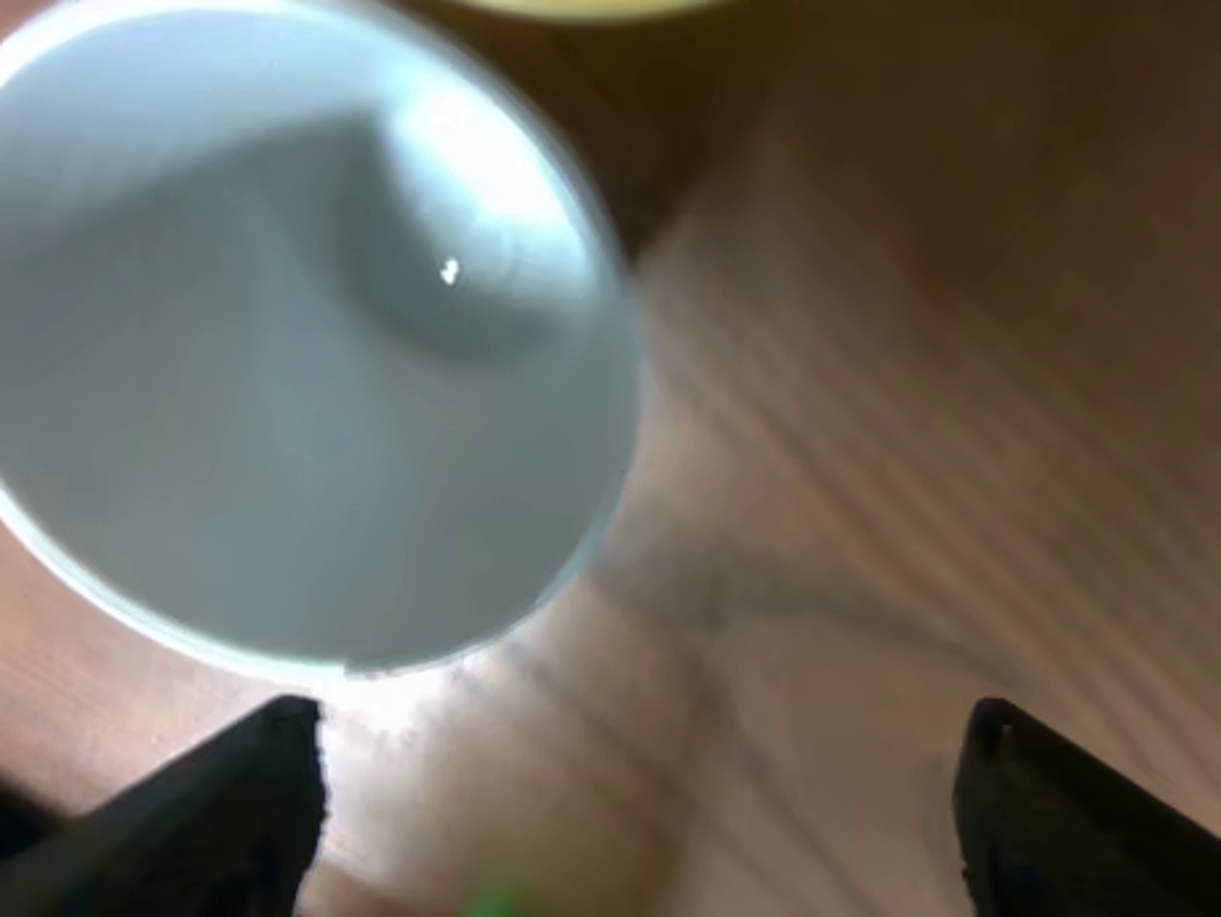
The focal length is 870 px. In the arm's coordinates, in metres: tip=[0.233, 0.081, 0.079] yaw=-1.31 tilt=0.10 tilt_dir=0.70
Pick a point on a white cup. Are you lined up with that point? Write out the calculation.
White cup: at (275, 334)
Where the gripper would land: (641, 440)
Error right in the picture ≈ -0.063 m
Error up in the picture ≈ 0.027 m
Picture right, in the arm's axes = (cos(yaw), sin(yaw)) = (cos(-1.31), sin(-1.31)) = (0.258, -0.966)
Picture up, in the arm's axes = (-sin(yaw), cos(yaw)) = (0.966, 0.258)
Move = error right * picture right + error up * picture up = -0.063 * (0.258, -0.966) + 0.027 * (0.966, 0.258) = (0.010, 0.068) m
New position = tip + move = (0.233, 0.081) + (0.010, 0.068) = (0.243, 0.149) m
Distance to move = sqrt(0.010^2 + 0.068^2) = 0.069 m
Lined up (within 0.02 m)? 0.069 >= 0.02, so no
